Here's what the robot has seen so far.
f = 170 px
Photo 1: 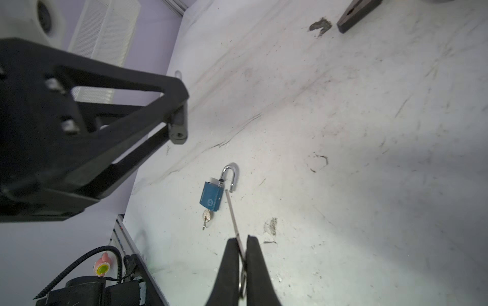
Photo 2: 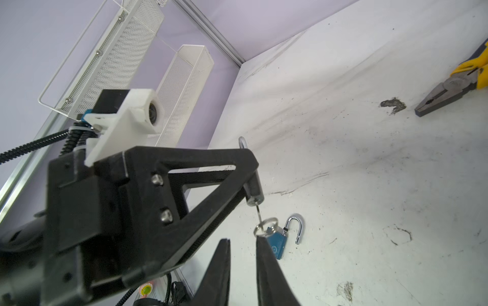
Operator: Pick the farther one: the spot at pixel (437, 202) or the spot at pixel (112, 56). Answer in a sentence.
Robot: I'd go with the spot at pixel (112, 56).
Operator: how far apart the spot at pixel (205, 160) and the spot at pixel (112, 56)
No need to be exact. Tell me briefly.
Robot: roughly 44 cm
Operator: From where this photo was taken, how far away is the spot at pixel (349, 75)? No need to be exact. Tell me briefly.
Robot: Around 33 cm.
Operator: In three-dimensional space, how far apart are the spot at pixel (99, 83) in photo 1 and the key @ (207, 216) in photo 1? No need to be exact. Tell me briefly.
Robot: About 23 cm apart.
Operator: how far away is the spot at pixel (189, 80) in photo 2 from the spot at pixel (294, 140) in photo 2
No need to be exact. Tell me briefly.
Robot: Estimated: 32 cm.
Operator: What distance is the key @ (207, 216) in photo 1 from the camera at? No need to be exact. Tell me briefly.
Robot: 28 cm or so.
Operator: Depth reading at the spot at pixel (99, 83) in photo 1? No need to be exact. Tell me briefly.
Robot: Depth: 10 cm.
